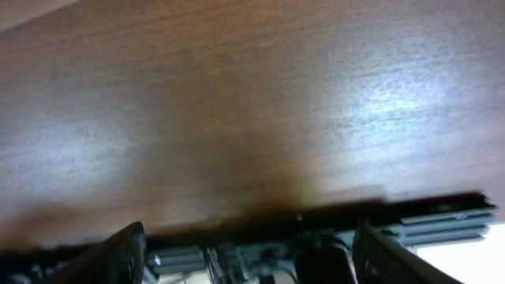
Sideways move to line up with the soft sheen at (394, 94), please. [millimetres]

Something like 128 millimetres to the right.

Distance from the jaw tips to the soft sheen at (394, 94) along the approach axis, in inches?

I'd say 6.0 inches.

